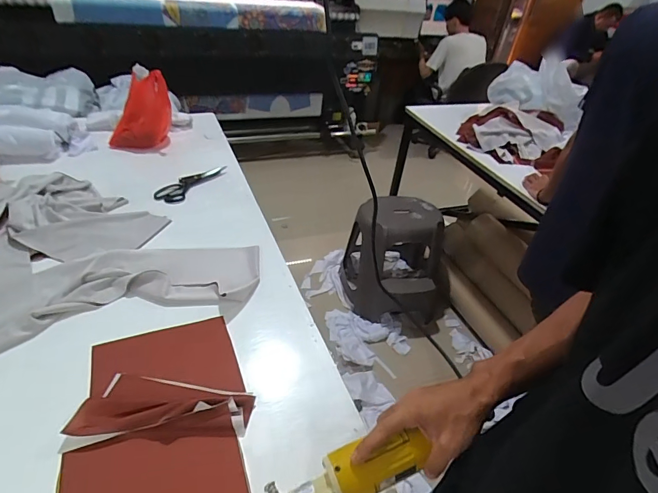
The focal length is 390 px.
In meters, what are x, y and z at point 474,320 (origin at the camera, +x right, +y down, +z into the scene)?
(0.725, 0.371, 1.956)

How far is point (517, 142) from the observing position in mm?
1502

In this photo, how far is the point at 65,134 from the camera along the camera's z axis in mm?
1150

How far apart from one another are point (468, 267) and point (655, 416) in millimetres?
1762

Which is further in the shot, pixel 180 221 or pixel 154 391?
pixel 180 221

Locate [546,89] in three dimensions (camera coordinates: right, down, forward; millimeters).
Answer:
(885, -638, 1592)

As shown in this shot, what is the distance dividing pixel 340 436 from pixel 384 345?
4.178ft

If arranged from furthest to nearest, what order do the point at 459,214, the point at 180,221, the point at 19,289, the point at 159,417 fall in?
the point at 459,214 → the point at 180,221 → the point at 19,289 → the point at 159,417

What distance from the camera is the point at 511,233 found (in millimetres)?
1883

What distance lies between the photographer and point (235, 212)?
1.016 m

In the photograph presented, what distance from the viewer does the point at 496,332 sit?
1908 millimetres

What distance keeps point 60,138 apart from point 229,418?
102.2 cm

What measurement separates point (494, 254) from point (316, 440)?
1585mm

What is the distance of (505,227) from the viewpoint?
6.159ft

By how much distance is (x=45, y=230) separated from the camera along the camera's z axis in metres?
0.853

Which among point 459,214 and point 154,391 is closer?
point 154,391

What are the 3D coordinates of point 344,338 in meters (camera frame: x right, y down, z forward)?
(0.072, 0.422, 1.790)

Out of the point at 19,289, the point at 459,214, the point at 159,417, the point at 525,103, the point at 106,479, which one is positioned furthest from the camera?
the point at 459,214

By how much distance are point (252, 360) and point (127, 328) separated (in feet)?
0.765

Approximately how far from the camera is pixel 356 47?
102.41 inches

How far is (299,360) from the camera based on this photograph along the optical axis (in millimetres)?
670

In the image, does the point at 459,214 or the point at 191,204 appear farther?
the point at 459,214

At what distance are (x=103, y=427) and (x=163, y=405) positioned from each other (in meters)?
0.077
